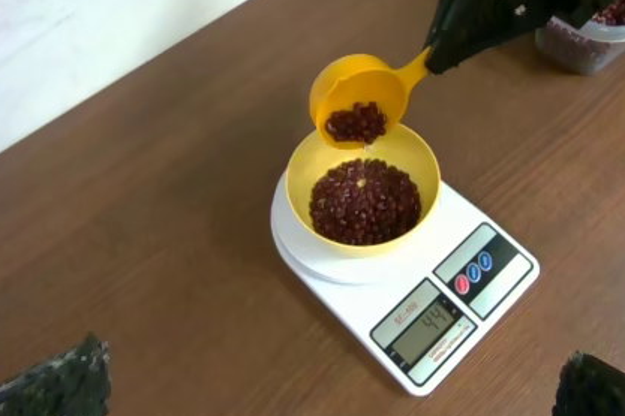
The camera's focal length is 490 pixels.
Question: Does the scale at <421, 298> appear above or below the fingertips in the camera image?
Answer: Above

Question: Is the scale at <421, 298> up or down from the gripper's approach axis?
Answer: Down

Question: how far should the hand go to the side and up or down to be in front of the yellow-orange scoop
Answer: Right 1 cm, up 1 cm

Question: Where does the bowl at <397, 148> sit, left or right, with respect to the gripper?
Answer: Right

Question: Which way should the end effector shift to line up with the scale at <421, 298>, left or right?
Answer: Right

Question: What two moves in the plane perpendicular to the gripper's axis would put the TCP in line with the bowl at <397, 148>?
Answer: Right 5 cm, down 7 cm

